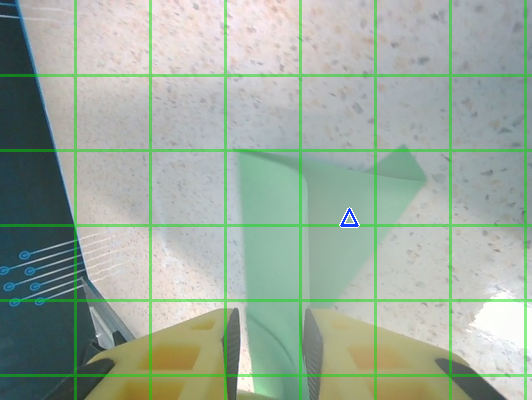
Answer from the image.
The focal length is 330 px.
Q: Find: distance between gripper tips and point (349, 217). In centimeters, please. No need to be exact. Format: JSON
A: {"result_cm": 6}
